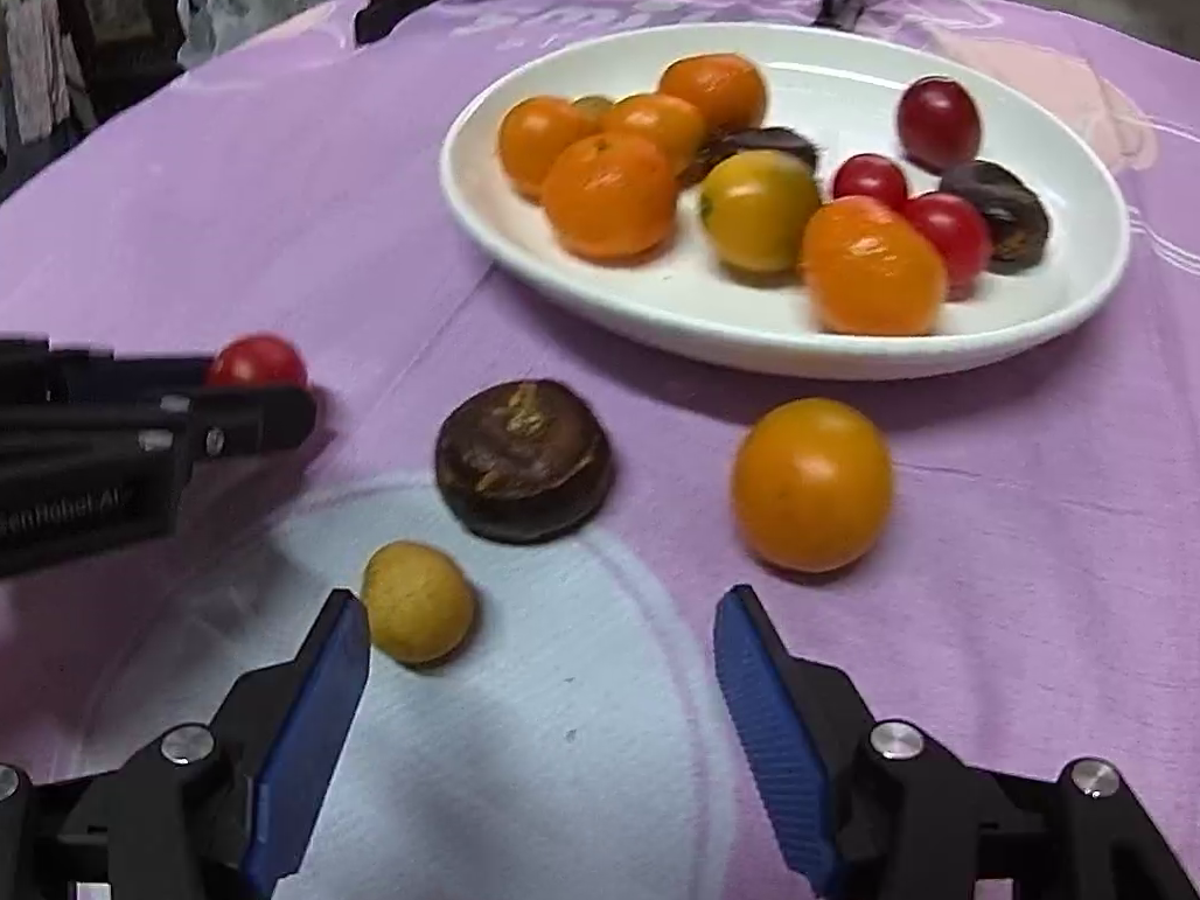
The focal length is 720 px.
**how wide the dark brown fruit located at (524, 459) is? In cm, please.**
The dark brown fruit located at (524, 459): about 4.1 centimetres.

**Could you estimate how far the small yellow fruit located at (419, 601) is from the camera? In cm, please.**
Looks like 14.3 centimetres.

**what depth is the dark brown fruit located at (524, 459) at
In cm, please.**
Close to 16.2 centimetres.

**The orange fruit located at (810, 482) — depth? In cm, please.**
Looks like 13.9 centimetres.

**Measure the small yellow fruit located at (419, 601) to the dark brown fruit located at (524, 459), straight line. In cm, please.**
4.0 centimetres

